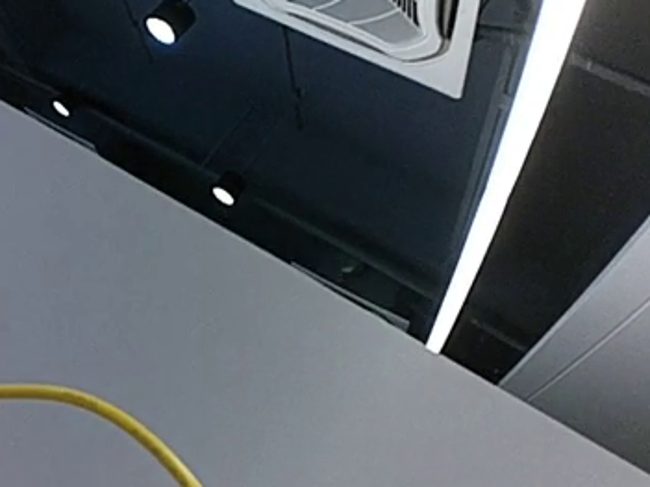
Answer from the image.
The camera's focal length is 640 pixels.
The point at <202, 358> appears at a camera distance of 59cm.
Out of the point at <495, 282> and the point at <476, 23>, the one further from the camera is the point at <495, 282>.
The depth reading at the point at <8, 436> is 56cm.
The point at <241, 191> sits 373cm from the camera.
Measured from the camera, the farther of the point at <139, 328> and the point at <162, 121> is the point at <162, 121>.
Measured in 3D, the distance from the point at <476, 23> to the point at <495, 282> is 180cm.
